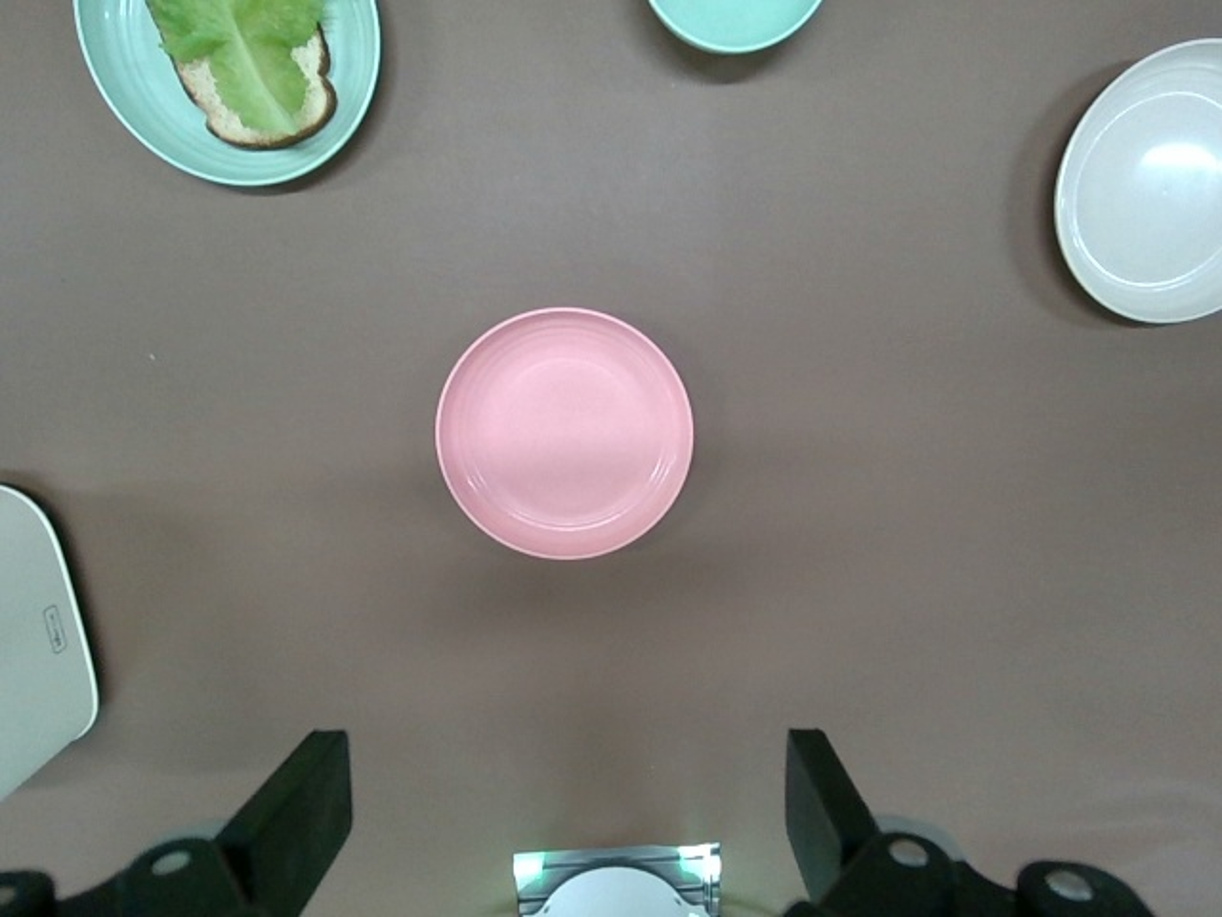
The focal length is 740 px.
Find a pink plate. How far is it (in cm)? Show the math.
Position in the image: (562, 411)
Edges: (436, 433), (692, 433)
Span in the image = 692 - 436 = 256 px
True span: about 19.8 cm
Depth = focal length * true span / span in the image = 740 * 19.8 / 256 = 57.2 cm
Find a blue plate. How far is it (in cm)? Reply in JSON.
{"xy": [121, 42], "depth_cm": 50.4}
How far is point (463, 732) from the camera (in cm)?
65.4
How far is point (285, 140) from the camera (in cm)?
51.7
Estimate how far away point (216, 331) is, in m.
0.563
